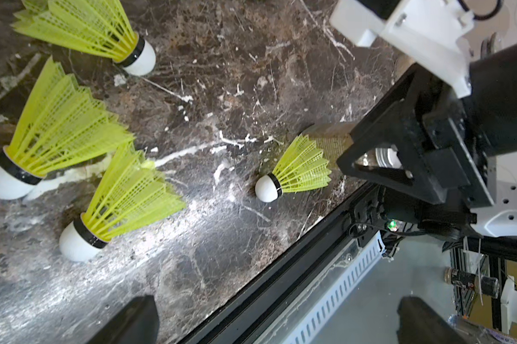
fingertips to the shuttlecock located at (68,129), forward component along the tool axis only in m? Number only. 0.087
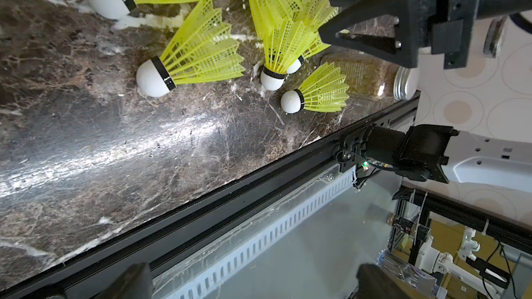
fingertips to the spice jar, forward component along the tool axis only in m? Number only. 0.233
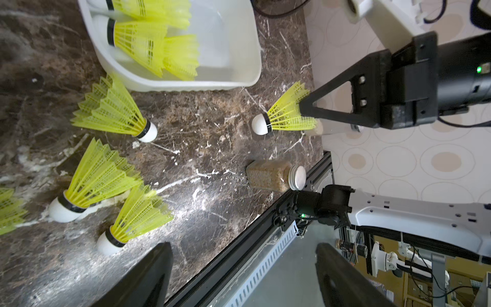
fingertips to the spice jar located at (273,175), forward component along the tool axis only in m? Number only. 0.207
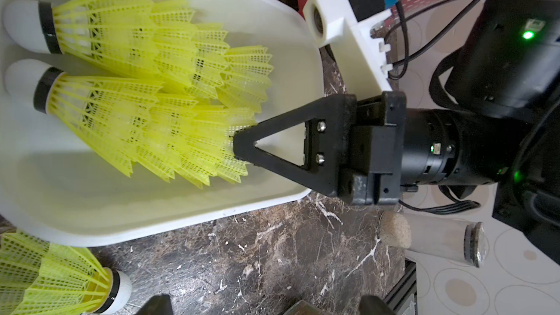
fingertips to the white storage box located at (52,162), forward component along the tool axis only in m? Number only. 0.084
